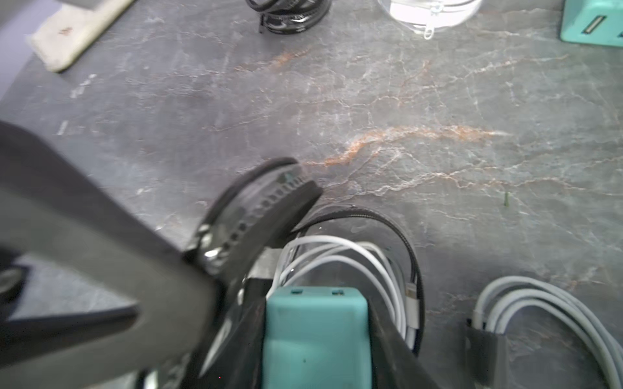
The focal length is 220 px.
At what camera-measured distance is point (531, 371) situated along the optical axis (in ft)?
0.356

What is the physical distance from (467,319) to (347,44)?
0.684ft

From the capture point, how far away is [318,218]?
0.153m

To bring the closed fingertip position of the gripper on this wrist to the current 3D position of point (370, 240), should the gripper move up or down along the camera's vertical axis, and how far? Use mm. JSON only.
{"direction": "up", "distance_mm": 20}

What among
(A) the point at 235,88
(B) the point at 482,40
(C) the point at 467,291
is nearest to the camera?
(C) the point at 467,291

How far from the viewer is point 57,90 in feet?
0.914

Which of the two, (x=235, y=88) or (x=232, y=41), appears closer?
(x=235, y=88)

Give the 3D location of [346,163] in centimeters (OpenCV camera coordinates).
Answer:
(2.5, -1.8, 16.2)

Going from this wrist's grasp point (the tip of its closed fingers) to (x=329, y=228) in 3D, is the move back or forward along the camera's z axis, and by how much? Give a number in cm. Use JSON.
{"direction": "forward", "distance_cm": 5.6}

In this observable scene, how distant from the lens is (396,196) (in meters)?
0.147

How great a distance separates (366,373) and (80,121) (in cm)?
36.1

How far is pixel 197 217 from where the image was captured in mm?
178

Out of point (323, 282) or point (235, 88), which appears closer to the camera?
point (323, 282)

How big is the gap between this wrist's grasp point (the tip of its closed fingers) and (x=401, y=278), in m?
0.062

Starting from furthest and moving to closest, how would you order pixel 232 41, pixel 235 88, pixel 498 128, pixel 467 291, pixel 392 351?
pixel 232 41
pixel 235 88
pixel 498 128
pixel 467 291
pixel 392 351

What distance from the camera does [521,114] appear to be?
0.473 feet

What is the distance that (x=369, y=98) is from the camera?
0.173 metres

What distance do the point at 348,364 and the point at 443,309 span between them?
0.080 meters

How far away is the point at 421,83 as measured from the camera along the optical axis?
0.167m

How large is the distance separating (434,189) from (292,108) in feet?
0.411

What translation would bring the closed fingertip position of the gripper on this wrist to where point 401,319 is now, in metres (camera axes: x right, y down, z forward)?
(0.048, 0.016, 0.024)

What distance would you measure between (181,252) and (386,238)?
0.384 feet

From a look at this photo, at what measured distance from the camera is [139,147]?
21.6 centimetres

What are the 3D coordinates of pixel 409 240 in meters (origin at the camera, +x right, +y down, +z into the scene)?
(0.061, 0.030, 0.138)

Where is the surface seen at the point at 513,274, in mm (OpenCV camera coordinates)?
(112, 44, 121)

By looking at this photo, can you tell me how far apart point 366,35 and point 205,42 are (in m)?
0.174

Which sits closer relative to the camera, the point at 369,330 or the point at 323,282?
the point at 369,330
